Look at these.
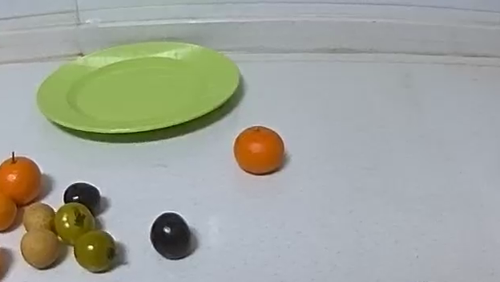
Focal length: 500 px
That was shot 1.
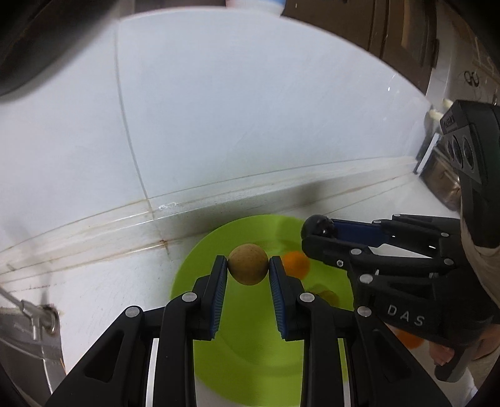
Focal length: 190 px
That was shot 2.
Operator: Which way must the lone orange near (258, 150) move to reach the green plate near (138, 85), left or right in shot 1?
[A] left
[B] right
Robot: A
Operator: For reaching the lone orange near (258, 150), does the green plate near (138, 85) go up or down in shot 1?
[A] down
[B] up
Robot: A
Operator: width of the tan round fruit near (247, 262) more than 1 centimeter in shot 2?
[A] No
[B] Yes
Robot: B
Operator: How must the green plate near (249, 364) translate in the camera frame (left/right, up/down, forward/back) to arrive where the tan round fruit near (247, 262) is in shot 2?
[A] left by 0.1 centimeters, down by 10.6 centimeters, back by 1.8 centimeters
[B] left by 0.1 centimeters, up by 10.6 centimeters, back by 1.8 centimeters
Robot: B
